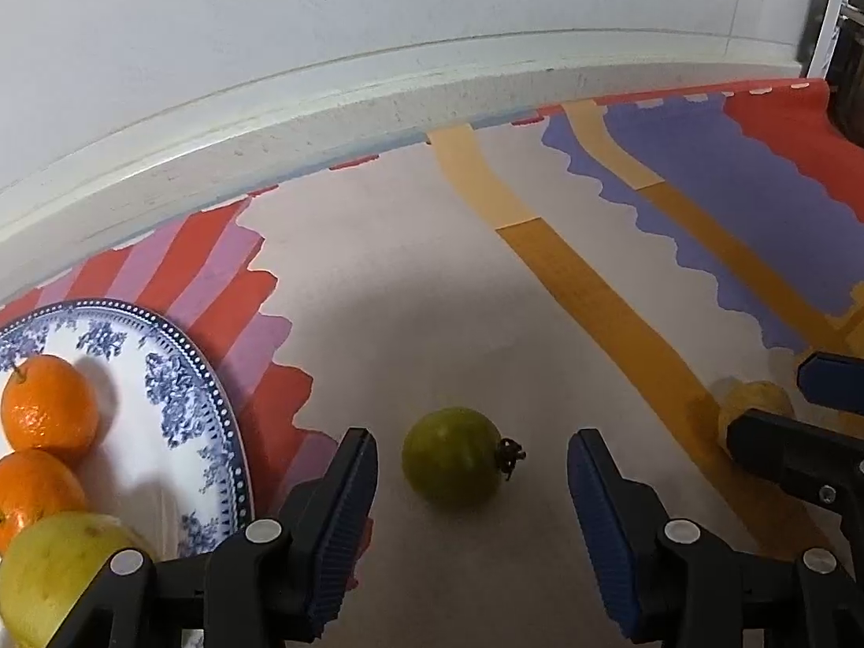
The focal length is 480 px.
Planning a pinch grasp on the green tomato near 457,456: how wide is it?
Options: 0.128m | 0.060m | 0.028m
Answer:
0.028m
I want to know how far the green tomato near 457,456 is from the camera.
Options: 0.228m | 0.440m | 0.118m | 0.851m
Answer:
0.118m
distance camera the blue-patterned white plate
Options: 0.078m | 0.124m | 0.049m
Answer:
0.124m
